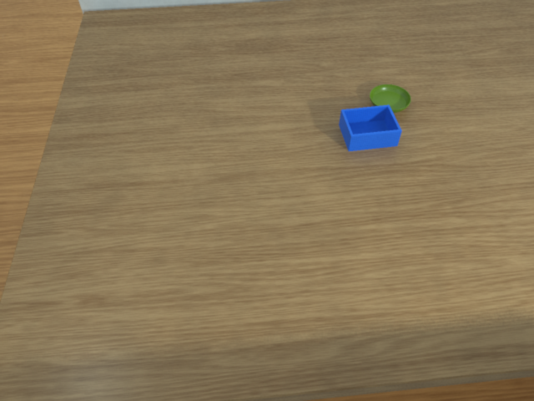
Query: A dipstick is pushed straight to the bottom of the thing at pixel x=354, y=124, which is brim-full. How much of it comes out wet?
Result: 3.1 cm.
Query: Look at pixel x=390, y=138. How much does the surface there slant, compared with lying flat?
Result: 90 degrees.
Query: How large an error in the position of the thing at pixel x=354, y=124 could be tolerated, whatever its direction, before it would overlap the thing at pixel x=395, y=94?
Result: 1.2 cm.
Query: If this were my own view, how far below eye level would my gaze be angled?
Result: 51 degrees.
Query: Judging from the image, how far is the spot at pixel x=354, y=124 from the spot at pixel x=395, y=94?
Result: 12.2 cm.
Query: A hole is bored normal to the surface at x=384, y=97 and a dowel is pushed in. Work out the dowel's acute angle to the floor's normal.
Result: 0 degrees.
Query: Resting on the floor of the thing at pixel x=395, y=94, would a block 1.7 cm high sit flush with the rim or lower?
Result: No.
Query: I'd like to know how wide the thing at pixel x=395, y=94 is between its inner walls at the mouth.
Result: 7.4 cm.
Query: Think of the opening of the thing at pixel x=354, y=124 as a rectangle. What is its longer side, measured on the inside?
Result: 8.0 cm.
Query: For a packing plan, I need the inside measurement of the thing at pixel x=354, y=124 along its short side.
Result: 6.1 cm.
